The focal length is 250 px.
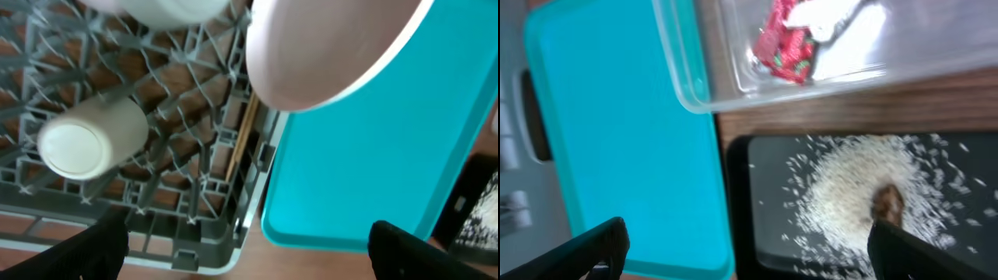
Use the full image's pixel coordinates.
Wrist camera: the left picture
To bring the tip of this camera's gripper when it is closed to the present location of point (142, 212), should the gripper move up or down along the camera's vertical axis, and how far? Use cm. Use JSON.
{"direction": "down", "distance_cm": 5.7}

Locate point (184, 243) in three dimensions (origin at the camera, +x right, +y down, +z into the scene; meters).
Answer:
(-0.080, 0.126, 0.307)

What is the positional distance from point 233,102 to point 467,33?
1.107 feet

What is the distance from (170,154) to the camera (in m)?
0.336

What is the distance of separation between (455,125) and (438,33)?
0.144m

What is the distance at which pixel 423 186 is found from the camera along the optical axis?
1.357ft

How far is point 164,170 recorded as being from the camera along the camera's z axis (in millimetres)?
334

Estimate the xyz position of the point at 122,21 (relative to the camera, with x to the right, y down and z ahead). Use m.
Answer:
(-0.140, -0.131, 0.275)

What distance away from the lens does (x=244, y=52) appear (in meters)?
0.298

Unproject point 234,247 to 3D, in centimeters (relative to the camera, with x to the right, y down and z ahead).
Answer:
(-1.7, 11.9, 28.0)

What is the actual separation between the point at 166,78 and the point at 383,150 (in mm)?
327

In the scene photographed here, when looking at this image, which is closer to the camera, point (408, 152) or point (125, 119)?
point (125, 119)

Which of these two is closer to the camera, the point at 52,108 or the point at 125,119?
the point at 125,119

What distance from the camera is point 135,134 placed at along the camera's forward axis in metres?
0.261

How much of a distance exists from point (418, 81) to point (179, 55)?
0.328 metres

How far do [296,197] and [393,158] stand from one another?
0.532 ft

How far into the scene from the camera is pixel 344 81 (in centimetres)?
16.0

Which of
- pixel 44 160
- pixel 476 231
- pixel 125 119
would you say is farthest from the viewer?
pixel 476 231

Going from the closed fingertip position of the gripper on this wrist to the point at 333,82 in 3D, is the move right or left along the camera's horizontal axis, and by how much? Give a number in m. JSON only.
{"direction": "right", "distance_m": 0.058}

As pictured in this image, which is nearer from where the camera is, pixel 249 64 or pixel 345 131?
pixel 249 64

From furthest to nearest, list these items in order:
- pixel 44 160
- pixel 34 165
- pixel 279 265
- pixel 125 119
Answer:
pixel 279 265 > pixel 34 165 > pixel 125 119 > pixel 44 160

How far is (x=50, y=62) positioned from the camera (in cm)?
27.7

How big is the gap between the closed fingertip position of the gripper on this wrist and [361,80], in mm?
110

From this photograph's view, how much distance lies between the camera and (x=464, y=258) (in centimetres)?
44.8

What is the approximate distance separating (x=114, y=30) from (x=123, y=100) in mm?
84

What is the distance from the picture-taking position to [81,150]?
0.206m

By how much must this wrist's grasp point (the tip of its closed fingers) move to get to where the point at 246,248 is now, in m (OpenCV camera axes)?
(-0.005, 0.139, 0.308)
